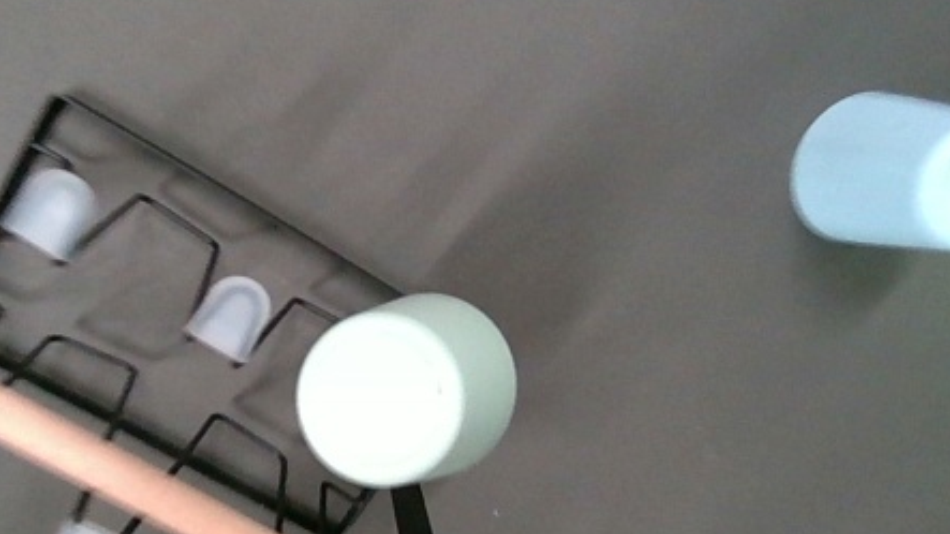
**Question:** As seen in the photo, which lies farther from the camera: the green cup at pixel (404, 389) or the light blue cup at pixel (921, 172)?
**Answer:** light blue cup

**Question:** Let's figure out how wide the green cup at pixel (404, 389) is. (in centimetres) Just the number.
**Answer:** 5.8

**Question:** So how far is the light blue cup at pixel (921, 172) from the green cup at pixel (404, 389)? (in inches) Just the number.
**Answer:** 10.0

